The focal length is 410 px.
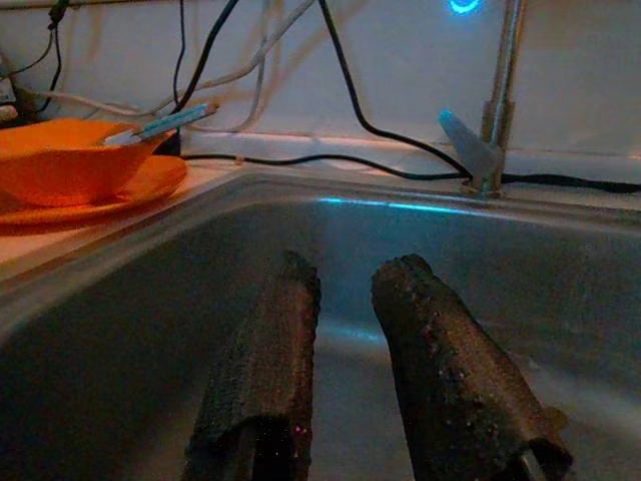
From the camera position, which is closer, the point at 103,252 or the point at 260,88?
the point at 103,252

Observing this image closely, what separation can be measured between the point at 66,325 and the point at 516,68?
418mm

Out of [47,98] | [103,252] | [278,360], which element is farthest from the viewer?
[47,98]

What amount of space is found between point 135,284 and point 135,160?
128 mm

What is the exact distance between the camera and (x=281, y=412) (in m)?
0.057

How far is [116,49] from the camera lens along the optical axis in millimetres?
520

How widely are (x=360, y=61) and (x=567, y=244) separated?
0.256m

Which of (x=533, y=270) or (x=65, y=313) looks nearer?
(x=65, y=313)

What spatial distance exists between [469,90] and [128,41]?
0.419 m

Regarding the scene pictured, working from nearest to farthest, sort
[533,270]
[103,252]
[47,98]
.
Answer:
[103,252] → [533,270] → [47,98]

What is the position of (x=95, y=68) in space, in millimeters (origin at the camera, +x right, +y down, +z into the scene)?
(-305, -225, 543)

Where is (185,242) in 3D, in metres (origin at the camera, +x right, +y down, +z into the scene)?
(-0.111, 0.006, 0.333)

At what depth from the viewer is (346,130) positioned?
454 millimetres

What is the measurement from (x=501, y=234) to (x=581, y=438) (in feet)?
0.595

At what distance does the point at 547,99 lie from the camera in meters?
0.377

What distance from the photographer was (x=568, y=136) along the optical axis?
38.4cm

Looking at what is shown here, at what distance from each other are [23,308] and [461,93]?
1.258 feet

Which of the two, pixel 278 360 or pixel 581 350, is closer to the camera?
pixel 278 360

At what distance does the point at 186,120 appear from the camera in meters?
0.318

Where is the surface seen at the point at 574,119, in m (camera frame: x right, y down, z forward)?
(0.239, -0.108, 0.377)

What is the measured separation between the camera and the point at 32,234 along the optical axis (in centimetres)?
30.7

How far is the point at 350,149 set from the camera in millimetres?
463

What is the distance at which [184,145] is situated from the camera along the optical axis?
528 millimetres
